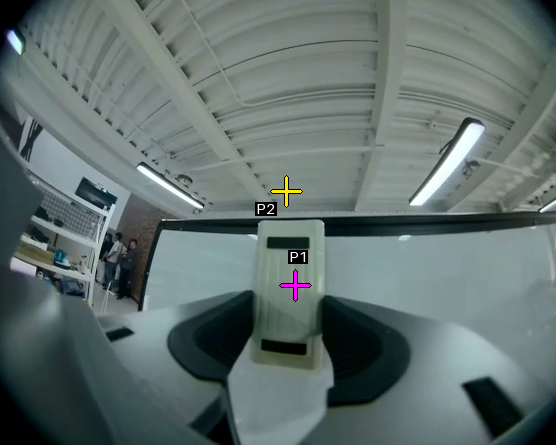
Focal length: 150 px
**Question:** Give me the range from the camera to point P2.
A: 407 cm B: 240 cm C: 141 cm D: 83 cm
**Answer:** B: 240 cm

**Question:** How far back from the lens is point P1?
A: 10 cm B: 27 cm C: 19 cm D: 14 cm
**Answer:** A: 10 cm

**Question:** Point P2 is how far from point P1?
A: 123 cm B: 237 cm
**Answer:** B: 237 cm

